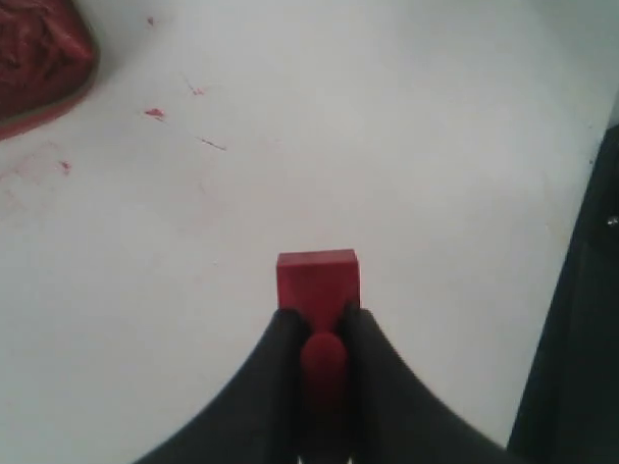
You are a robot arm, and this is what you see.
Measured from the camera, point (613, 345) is 15in away.
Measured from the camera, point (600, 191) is 15in away.
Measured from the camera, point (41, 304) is 7in away.
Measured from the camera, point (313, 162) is 10in away.
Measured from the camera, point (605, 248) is 15in away.
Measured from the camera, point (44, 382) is 7in away.
